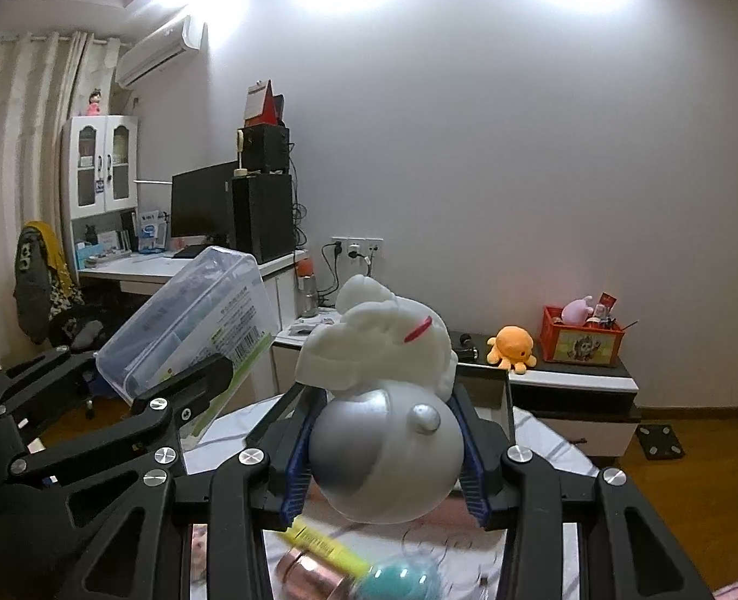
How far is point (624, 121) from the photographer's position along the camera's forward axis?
3.127 ft

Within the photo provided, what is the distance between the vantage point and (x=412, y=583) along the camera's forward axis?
187mm

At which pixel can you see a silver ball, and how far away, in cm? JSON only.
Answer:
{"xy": [389, 437], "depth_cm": 7.6}

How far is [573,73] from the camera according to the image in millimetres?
968

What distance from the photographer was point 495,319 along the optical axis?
139.5 cm

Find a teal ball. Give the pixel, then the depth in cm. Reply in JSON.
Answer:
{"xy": [400, 589], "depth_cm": 18.3}

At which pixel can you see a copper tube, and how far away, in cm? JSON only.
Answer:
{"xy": [311, 583], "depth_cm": 17.9}

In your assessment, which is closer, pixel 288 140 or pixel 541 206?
pixel 541 206

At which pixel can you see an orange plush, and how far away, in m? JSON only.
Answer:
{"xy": [511, 345], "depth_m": 1.109}

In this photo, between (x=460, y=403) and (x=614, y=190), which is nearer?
(x=460, y=403)

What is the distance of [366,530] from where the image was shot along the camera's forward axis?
0.869 feet

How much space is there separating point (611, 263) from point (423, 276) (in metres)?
0.854

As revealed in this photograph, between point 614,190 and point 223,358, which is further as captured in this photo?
point 614,190

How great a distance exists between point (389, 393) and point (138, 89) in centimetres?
289.0

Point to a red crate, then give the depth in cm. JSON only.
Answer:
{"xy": [582, 342], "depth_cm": 109.1}

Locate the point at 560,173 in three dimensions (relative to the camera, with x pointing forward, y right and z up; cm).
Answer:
(113.1, 77.3, 52.2)

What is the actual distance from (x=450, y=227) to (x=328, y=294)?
0.654 m

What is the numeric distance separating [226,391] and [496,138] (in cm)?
137.7

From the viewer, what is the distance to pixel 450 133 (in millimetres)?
1230

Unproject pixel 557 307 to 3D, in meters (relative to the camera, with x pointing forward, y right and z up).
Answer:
(1.290, 0.813, -0.026)

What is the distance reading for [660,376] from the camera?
1.176 meters

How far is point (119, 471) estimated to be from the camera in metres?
0.063
